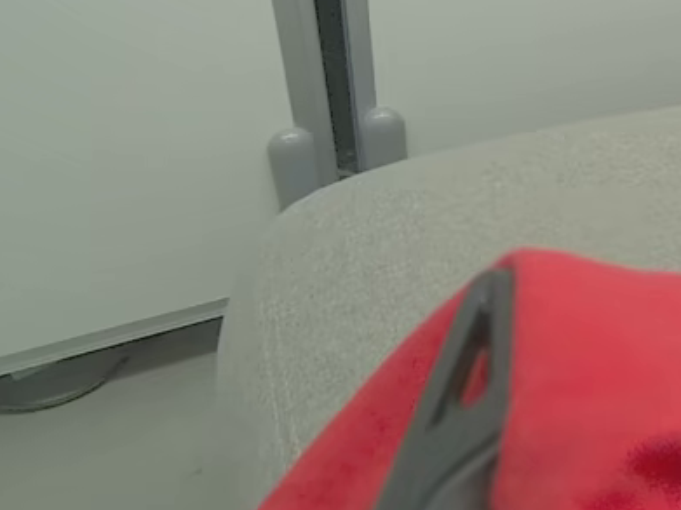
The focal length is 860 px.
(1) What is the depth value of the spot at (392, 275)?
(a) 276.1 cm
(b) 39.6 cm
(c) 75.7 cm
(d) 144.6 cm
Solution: (b) 39.6 cm
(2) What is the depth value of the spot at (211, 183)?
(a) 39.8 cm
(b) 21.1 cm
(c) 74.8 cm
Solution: (c) 74.8 cm
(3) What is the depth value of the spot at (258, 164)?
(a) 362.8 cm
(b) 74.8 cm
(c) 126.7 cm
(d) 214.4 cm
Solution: (b) 74.8 cm
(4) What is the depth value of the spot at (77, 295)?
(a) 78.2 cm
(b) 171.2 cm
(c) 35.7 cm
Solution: (a) 78.2 cm
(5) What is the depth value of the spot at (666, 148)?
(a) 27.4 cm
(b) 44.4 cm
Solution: (b) 44.4 cm
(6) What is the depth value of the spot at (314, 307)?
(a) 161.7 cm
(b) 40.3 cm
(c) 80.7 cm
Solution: (b) 40.3 cm
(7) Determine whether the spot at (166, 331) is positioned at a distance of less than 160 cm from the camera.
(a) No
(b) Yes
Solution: (b) Yes
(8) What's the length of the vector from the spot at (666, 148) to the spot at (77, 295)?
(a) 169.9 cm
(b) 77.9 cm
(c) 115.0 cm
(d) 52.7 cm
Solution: (d) 52.7 cm
